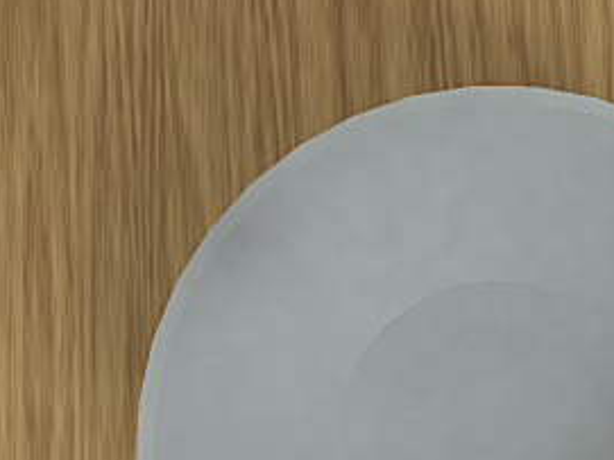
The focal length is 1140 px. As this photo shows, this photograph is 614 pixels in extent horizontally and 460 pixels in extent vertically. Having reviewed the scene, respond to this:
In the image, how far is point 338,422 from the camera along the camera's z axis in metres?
0.24

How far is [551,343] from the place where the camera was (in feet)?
0.76

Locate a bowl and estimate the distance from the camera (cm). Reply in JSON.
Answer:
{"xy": [504, 429], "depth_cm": 23.0}

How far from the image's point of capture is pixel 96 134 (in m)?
0.26

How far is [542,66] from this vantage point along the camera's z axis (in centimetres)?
24.7

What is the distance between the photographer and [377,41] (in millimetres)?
254

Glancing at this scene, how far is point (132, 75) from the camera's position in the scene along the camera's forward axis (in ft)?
0.86

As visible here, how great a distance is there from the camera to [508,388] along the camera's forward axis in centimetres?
23.1

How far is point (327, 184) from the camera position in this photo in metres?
0.22
